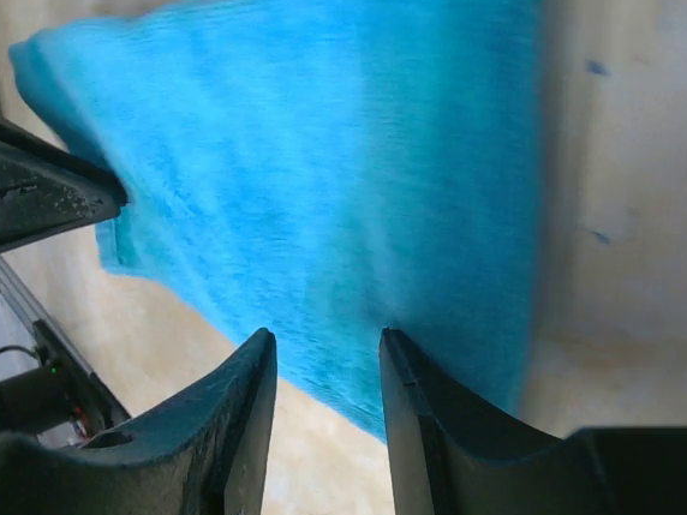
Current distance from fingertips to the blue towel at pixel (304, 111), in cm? Around 6.6 cm, I'd say.
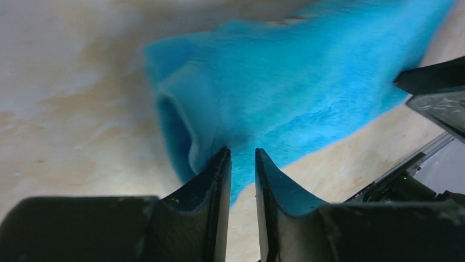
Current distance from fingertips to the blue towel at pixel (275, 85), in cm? Around 4.4 cm, I'd say.
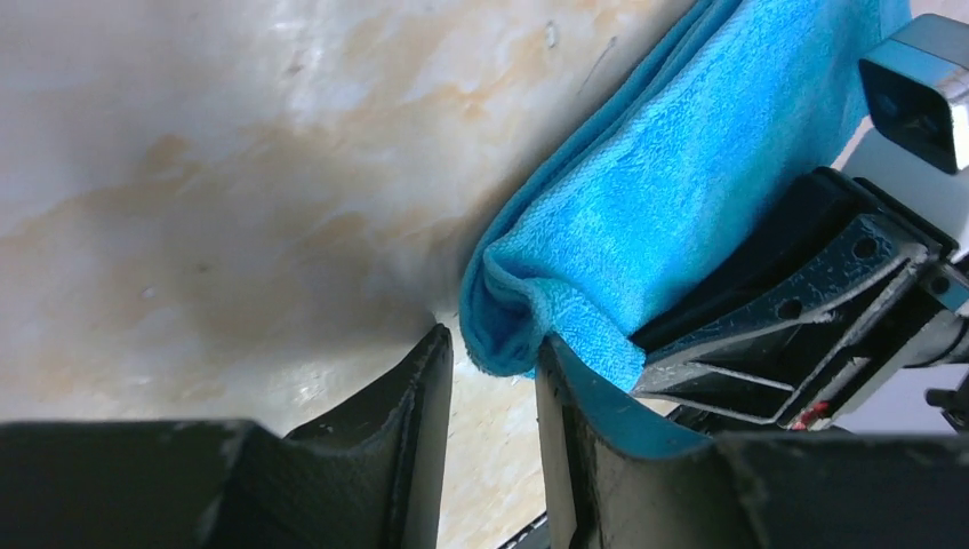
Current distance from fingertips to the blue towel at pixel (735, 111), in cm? Around 11.3 cm, I'd say.
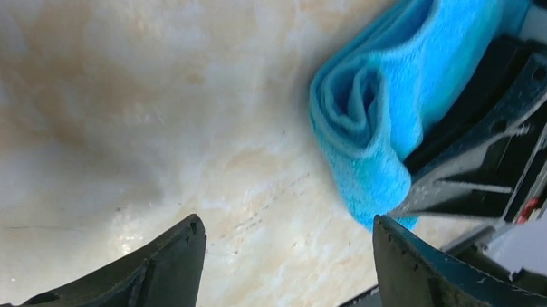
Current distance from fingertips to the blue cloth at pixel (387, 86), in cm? Around 7.3 cm, I'd say.
